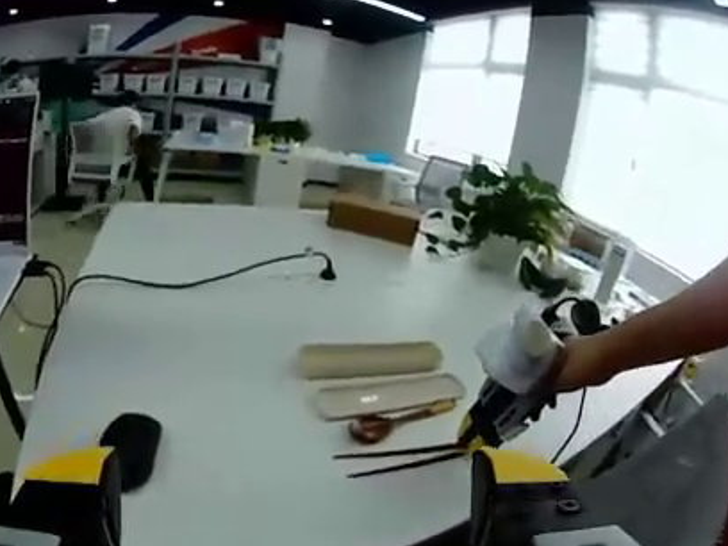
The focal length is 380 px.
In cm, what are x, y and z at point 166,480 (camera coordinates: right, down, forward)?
(-19.3, 21.1, 30.1)

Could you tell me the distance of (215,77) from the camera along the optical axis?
504.1 centimetres

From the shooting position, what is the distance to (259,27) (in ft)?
16.631

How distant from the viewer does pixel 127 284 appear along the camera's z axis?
625 mm

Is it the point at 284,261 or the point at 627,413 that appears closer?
the point at 627,413

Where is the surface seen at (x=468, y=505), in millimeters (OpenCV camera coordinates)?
(127, 261, 360)

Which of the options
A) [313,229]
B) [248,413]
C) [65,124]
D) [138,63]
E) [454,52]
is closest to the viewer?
[248,413]

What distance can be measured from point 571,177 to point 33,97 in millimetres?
3378

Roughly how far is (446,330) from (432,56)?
16.186ft

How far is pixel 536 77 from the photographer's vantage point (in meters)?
2.941

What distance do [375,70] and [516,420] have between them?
6.392 m

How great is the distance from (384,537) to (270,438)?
6.95 inches

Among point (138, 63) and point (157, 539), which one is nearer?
point (157, 539)

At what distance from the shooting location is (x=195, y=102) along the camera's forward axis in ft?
16.641

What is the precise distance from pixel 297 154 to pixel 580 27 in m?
2.936

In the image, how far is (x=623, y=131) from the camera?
7.573ft

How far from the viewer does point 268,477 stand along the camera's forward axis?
34.8 cm

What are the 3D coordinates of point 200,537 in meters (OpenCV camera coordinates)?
(-0.140, 0.242, 0.257)

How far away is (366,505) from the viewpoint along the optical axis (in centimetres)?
34.1

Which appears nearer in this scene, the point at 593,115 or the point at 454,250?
the point at 454,250

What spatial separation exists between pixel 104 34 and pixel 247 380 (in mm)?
6533

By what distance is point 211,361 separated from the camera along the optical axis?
0.499 meters

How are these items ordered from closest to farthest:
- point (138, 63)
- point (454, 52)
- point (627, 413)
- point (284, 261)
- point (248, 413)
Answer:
point (248, 413), point (627, 413), point (284, 261), point (454, 52), point (138, 63)
